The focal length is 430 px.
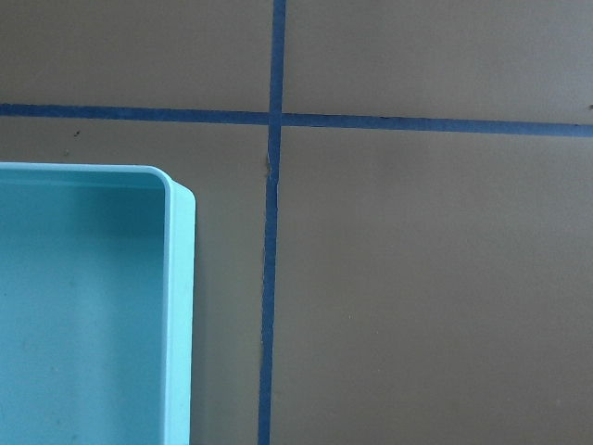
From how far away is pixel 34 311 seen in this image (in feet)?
1.163

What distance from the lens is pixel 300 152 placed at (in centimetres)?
35.7

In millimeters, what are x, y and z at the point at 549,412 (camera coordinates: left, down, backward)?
(-217, 165, -367)

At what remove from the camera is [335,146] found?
357 mm

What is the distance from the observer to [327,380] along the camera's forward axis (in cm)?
36.4

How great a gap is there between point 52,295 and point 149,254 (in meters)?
0.087

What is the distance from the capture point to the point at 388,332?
0.363m

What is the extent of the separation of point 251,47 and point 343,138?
0.106 metres

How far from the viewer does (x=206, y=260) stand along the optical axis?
14.13 inches

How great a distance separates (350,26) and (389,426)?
33.9cm

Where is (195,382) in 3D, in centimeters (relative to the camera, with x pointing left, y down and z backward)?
(8.6, 13.6, -36.2)

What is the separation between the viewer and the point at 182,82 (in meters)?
0.354

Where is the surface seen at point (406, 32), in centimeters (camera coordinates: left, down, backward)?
(-9.0, -15.6, -35.5)

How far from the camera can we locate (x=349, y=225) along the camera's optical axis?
0.360m

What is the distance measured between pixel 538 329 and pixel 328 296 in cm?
18.2

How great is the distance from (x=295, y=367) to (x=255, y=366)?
0.111 ft

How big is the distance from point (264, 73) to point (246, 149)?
6.4 centimetres

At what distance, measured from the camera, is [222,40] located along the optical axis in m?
0.353
